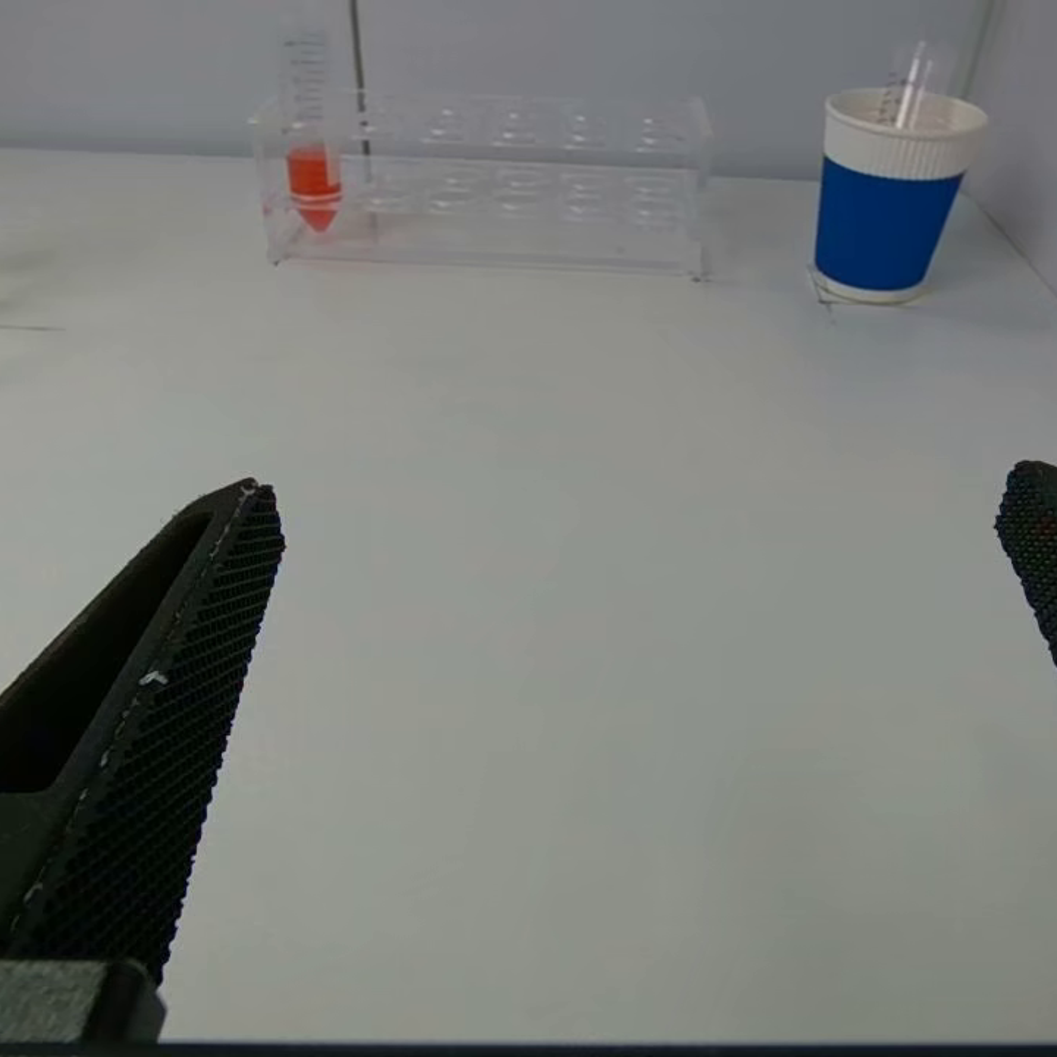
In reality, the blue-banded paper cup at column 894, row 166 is 64 mm wide.
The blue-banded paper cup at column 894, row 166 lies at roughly 452 mm from the camera.
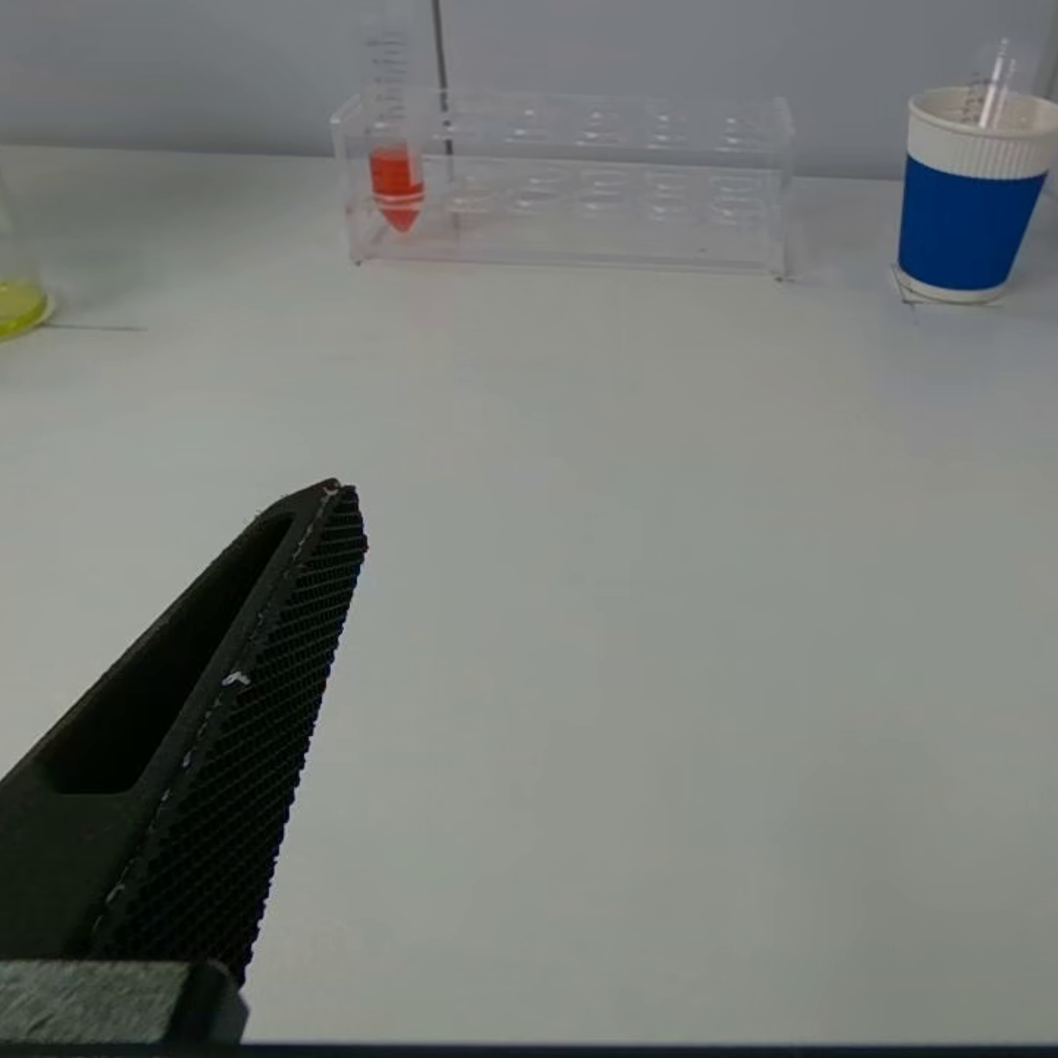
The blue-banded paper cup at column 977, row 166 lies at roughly 452 mm from the camera.
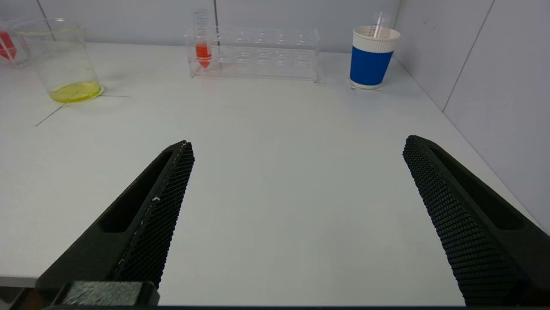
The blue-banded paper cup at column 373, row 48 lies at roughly 452 mm from the camera.
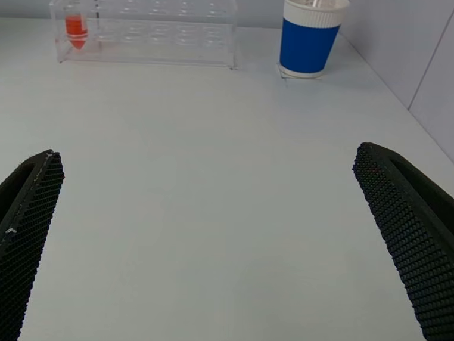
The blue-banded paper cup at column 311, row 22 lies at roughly 452 mm from the camera.
